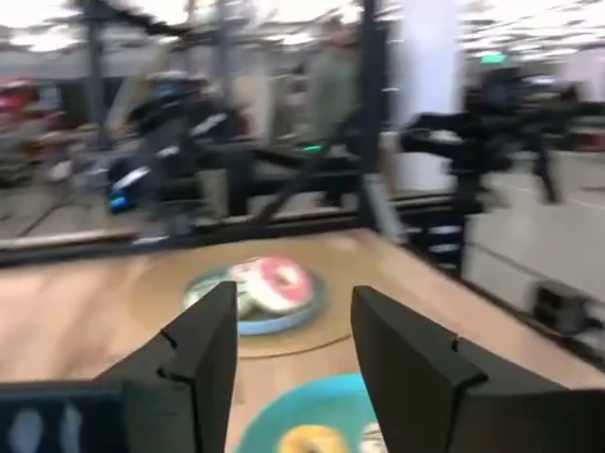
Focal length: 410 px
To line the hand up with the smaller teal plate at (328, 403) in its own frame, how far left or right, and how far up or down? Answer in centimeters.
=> Shift 3.9 cm right and 17.1 cm down.
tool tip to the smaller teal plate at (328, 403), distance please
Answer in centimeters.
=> I estimate 22.9 cm.
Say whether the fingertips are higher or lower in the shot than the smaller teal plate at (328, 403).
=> The fingertips are higher in the shot.
